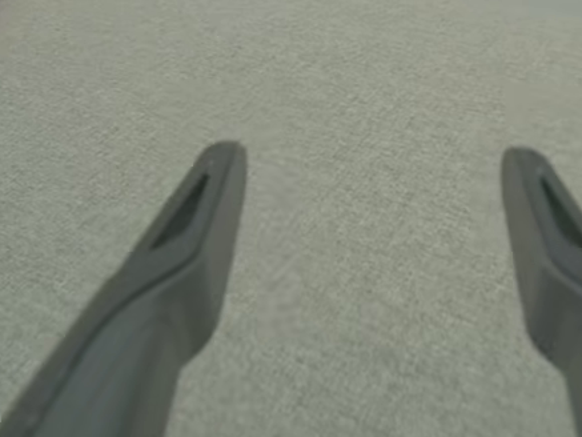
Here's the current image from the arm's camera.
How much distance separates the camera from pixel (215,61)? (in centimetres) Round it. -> approx. 34 centimeters
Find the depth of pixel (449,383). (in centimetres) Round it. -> approx. 18 centimeters
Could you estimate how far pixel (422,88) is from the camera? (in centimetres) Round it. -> approx. 29 centimeters
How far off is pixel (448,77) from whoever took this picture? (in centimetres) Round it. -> approx. 29 centimeters
